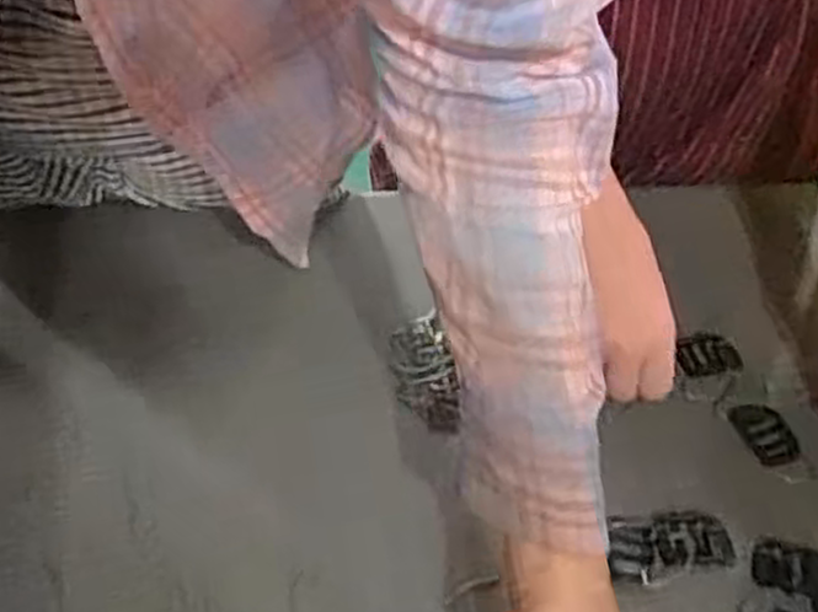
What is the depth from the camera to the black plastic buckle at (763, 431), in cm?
56.0
